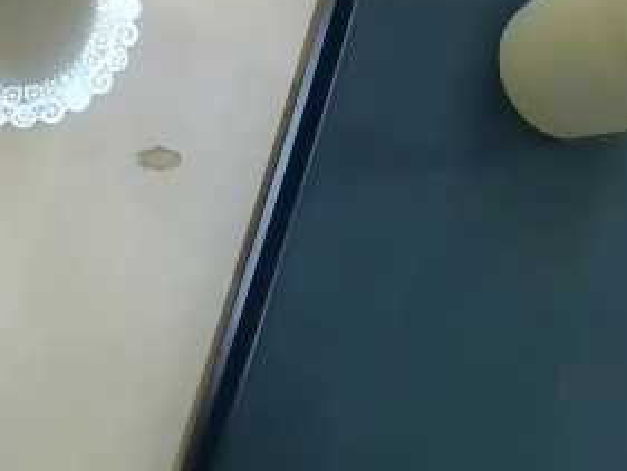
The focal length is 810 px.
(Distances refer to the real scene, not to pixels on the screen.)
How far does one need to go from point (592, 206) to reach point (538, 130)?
0.144ft

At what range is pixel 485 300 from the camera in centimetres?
35.1

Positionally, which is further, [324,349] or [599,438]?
[599,438]

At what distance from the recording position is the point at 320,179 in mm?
334

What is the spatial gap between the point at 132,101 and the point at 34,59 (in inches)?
2.36

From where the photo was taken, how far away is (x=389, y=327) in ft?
1.11

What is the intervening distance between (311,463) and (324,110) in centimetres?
14.6

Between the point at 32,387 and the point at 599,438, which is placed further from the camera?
the point at 599,438

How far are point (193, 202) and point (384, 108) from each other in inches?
3.58

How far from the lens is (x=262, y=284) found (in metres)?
0.33

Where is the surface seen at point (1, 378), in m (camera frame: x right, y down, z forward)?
(-0.123, 0.056, 0.299)

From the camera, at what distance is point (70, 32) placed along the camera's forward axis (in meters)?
0.26

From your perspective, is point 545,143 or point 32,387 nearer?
point 32,387

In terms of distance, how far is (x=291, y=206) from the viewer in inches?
13.03

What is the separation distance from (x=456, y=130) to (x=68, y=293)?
0.587ft

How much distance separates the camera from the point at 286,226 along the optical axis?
1.081 feet

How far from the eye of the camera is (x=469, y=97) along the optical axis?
0.35m

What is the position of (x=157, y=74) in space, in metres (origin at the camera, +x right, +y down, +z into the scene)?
(-0.062, -0.066, 0.323)

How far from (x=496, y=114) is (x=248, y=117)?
11.2 centimetres

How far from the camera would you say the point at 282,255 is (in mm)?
328

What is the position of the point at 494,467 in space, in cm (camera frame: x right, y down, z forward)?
(8.3, 10.2, 34.9)
